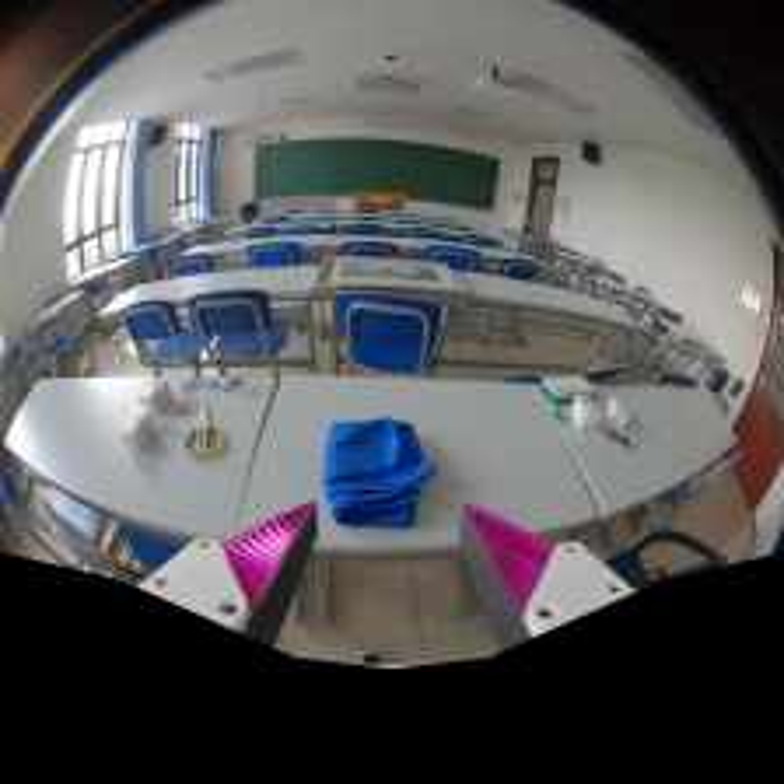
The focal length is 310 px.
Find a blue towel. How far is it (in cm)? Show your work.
Location: (372, 470)
Edges: (327, 467), (428, 475)
Size in pixels = √((428 - 327)² + (475 - 467)²) = 101 px
Physical size ≈ 15.0 cm
Distance = focal length · physical size / size in pixels = 310 · 15.0 / 101 = 46.0 cm
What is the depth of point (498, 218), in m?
6.29
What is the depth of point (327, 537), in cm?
38.3
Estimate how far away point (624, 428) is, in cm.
61.6
